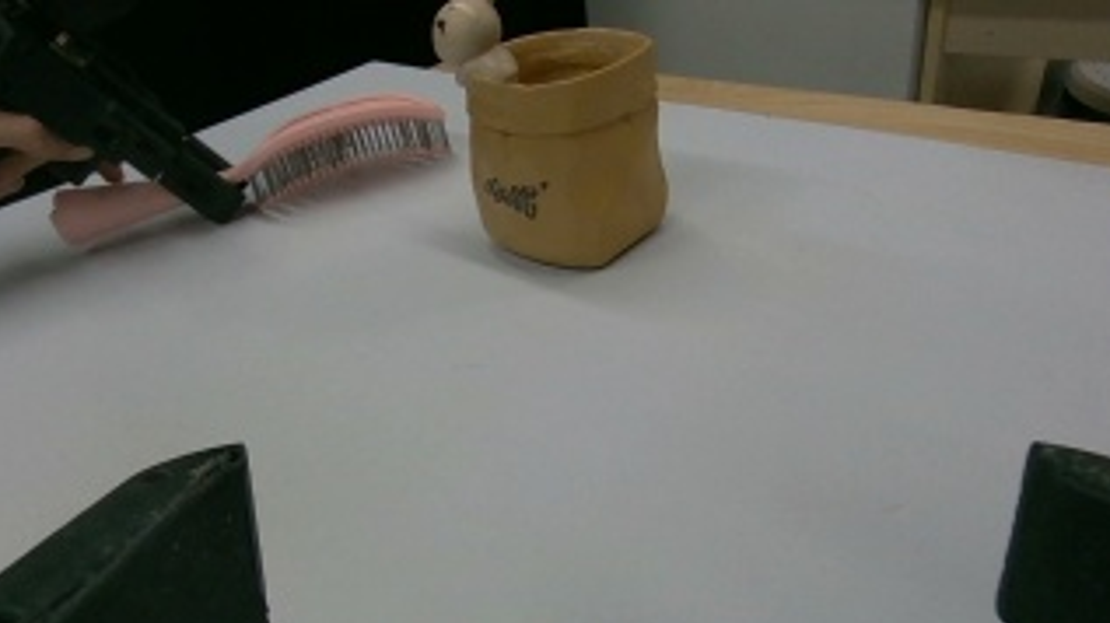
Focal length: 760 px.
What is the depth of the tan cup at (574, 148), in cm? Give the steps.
True span ~ 7.6 cm
Endpoints: (471, 159), (655, 141)
Span in the image = sqrt((655 - 471)**2 + (159 - 141)**2) = 185 px
Depth = focal length * true span / span in the image = 760 * 7.6 / 185 = 31.2 cm
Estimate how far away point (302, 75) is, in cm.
140.3
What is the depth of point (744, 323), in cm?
27.0
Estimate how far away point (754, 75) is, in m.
1.50
